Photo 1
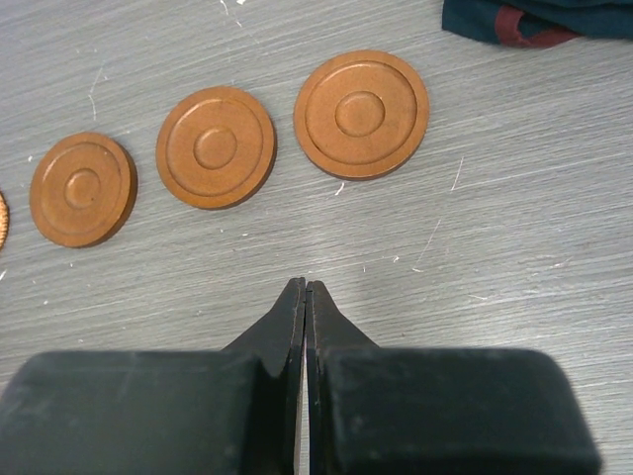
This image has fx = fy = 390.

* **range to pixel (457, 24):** 31.1 centimeters
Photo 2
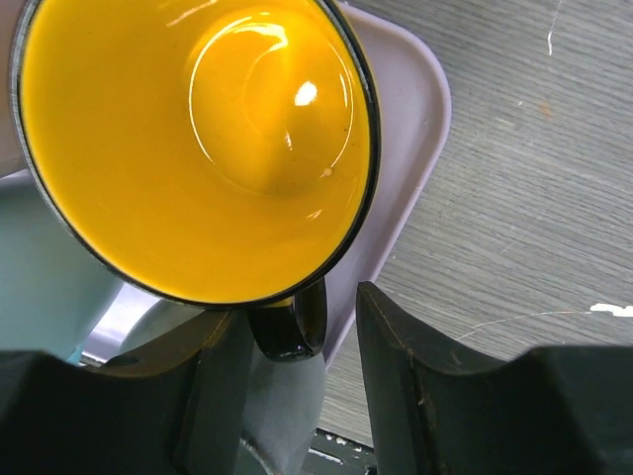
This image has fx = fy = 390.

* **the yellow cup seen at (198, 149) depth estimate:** 14.4 centimeters
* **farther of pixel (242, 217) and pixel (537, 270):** pixel (537, 270)
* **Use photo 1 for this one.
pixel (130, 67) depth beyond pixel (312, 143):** 6.0 centimeters
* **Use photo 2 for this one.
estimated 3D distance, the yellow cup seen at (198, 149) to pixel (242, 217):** 3.0 centimeters
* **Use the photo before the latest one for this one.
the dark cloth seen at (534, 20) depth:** 29.1 centimeters
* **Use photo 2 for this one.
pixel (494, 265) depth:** 18.5 centimeters
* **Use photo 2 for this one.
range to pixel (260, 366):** 14.0 centimeters
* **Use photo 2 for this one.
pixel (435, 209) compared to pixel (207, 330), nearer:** pixel (207, 330)
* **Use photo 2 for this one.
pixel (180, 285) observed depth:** 11.3 centimeters
